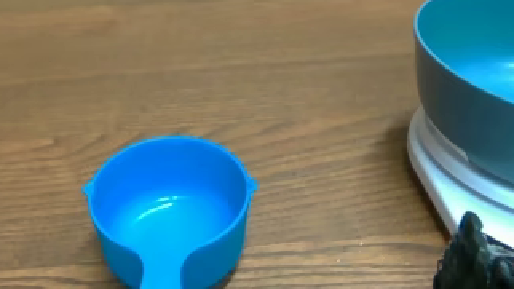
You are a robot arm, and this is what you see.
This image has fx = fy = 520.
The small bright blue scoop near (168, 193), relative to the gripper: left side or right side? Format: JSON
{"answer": "left"}
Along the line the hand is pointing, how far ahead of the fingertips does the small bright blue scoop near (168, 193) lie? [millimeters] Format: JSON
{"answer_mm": 183}
